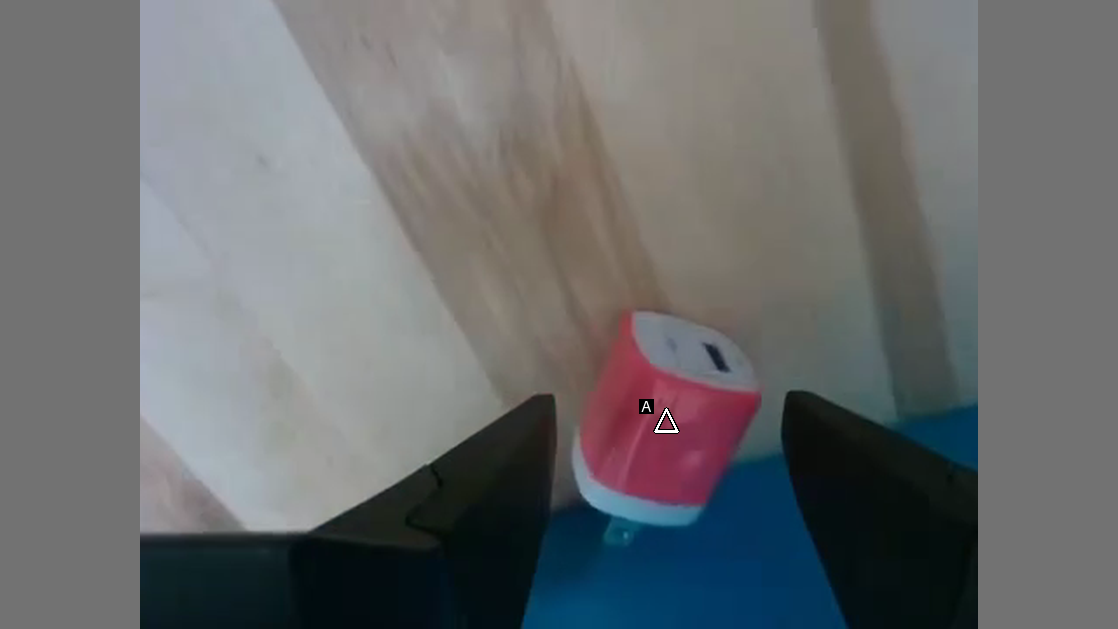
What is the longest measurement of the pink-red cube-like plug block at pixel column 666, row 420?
About 0.043 m.
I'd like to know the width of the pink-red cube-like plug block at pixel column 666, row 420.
About 0.031 m.
